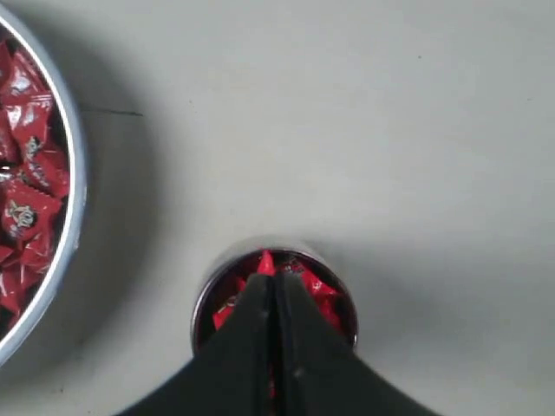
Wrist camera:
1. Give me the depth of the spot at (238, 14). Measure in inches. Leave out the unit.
10
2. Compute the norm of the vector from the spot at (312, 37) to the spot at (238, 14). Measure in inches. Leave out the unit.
2
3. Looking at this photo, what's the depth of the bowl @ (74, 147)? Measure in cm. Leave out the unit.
21
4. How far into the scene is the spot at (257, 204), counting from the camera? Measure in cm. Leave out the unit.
25
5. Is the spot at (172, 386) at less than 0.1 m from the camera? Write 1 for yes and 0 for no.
1
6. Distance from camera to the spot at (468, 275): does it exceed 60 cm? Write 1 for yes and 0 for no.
0
